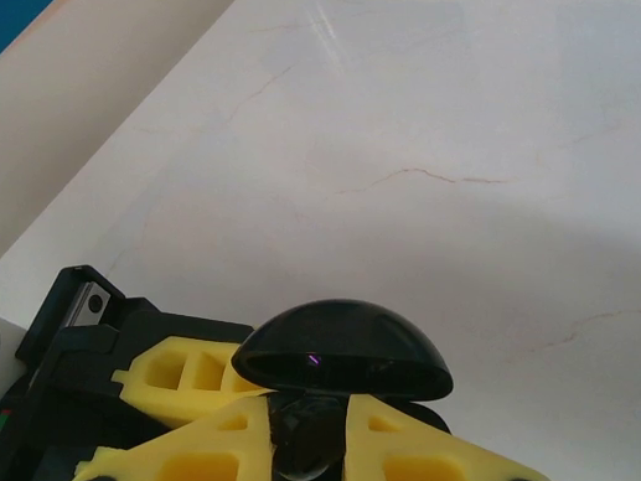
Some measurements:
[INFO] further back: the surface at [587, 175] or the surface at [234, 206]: The surface at [234, 206]
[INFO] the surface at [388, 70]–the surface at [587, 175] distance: 19.7 cm
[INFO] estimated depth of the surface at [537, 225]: 28.3 cm
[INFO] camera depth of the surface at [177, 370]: 13.0 cm
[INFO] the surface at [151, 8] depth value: 64.7 cm
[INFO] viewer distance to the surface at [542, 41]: 35.9 cm
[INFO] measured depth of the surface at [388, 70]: 42.0 cm
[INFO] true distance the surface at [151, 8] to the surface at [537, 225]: 59.0 cm
